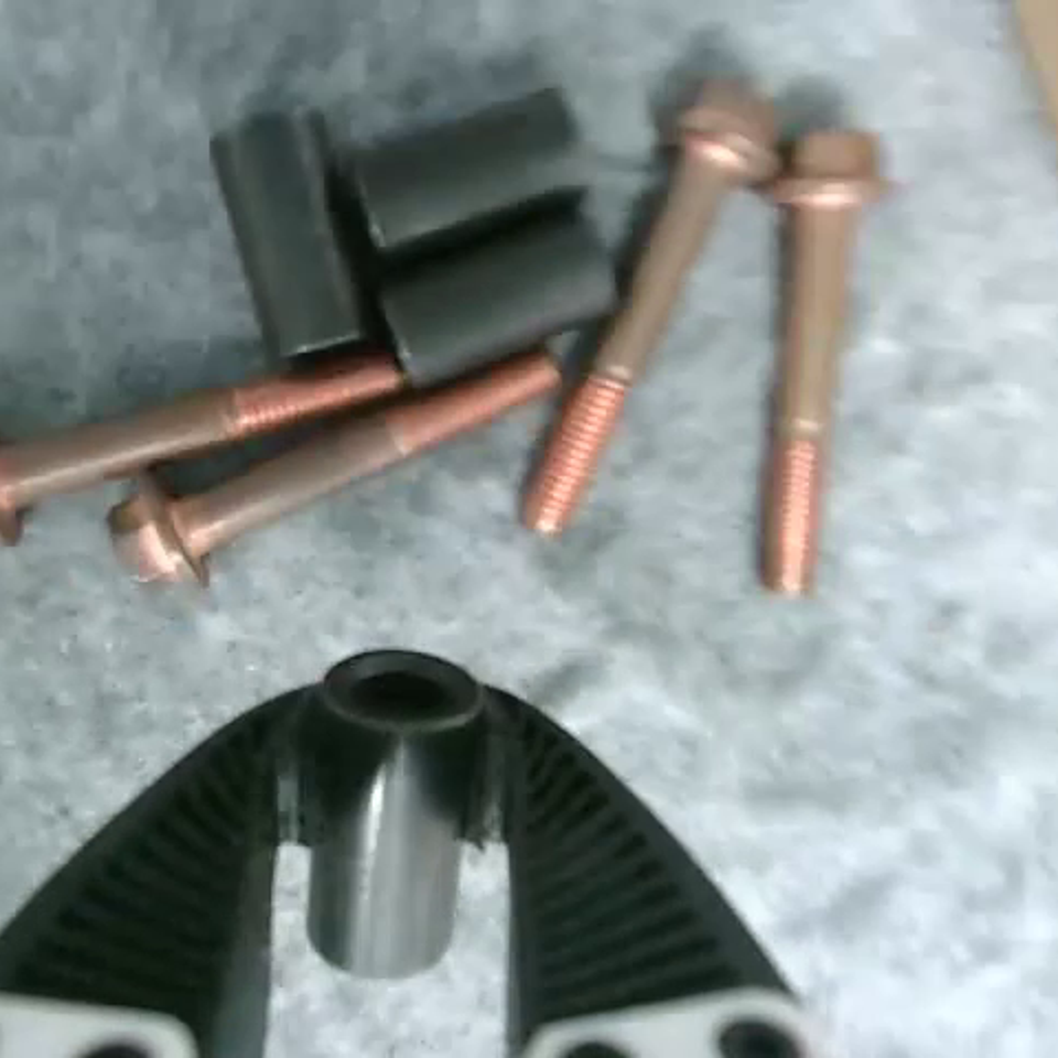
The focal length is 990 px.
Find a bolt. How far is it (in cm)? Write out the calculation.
Location: (732, 126)
Edge pixels: (581, 499), (748, 94)
Size in the image = √((748 - 581)² + (499 - 94)²) = 438 px
True size ≈ 6.9 cm
Distance from the camera = focal length × true size / size in the image = 990 × 6.9 / 438 = 15.6 cm
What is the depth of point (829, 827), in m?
0.181
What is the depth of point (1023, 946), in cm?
18.7
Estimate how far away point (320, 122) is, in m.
0.153
